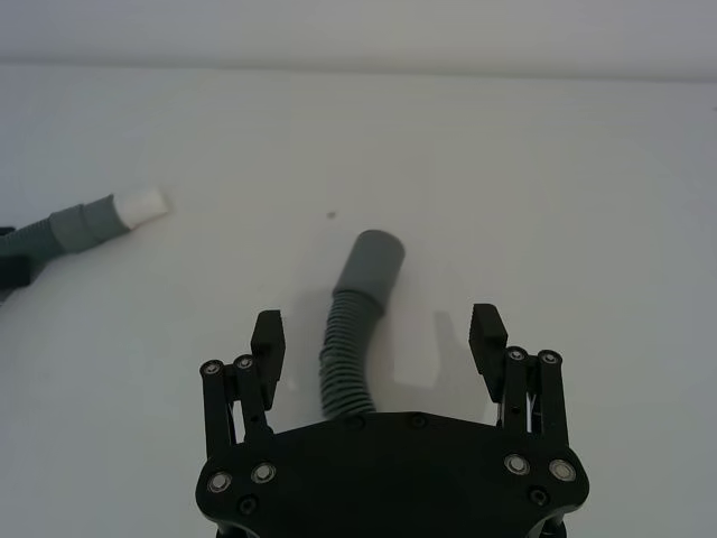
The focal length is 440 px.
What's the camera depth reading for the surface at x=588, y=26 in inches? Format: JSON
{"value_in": 12.3}
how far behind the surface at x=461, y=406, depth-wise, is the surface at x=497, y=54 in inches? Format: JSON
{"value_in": 5.5}
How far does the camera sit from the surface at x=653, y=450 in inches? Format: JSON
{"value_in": 7.1}
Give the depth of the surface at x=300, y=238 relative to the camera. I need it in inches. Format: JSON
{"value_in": 10.5}
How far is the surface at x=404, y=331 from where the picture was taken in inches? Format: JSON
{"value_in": 8.9}
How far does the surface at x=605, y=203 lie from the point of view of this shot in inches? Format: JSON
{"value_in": 10.2}
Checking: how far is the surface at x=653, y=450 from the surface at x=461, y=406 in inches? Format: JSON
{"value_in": 3.1}
